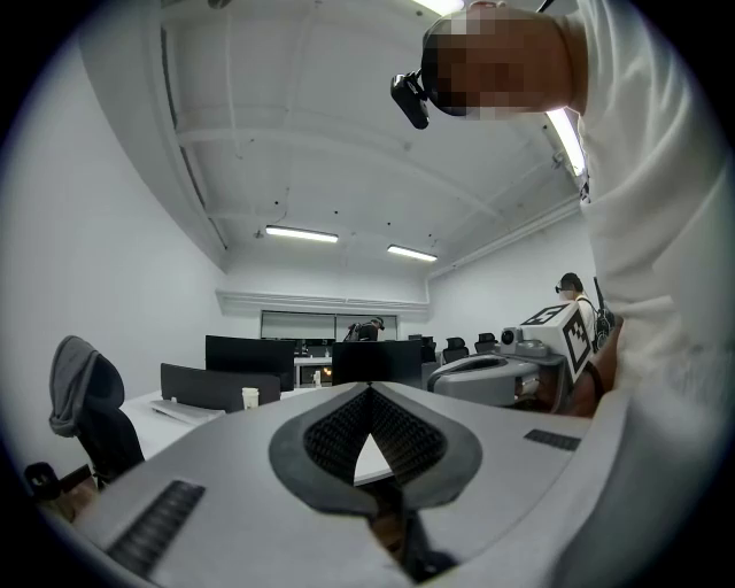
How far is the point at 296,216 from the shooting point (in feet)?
10.092

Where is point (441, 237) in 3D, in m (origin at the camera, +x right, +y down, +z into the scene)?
(1.742, -1.330, 3.803)

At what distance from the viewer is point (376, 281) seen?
462.3cm

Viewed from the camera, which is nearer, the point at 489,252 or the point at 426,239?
the point at 489,252

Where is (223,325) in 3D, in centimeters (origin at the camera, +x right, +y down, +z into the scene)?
(-319.0, 71.6, 314.1)

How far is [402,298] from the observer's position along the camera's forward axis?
4.711 m

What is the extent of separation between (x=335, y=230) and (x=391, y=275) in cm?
202.1

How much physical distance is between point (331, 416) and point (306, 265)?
435.7 centimetres

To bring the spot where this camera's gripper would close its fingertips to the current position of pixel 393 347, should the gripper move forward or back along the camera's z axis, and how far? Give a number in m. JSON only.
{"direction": "forward", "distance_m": 0.950}

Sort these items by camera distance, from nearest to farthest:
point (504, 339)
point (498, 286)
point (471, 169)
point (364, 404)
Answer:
point (364, 404) < point (504, 339) < point (471, 169) < point (498, 286)

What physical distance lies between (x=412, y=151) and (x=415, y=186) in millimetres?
655

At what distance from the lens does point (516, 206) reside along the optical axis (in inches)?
99.11

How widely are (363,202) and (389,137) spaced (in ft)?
4.082

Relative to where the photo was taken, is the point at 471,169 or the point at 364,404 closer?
the point at 364,404

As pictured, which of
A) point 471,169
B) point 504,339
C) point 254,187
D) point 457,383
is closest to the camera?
point 457,383

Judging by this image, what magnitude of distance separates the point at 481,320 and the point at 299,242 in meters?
4.509

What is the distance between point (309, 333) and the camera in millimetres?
4163

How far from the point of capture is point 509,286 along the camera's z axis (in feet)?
9.304

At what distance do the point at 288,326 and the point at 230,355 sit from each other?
10.622ft

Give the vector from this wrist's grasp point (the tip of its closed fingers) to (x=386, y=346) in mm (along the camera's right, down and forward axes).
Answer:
(108, 277, 934)

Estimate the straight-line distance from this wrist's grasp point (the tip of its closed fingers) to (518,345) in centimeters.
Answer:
17.6

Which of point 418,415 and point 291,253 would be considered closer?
point 418,415

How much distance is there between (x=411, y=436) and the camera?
6.2cm

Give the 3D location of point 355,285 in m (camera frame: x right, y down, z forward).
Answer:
(-0.319, -0.203, 4.419)

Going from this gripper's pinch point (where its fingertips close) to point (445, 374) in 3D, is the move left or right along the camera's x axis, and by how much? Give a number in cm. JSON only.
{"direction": "right", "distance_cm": 6.5}

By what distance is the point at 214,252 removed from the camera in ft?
9.075

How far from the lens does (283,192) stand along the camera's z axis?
2.487m
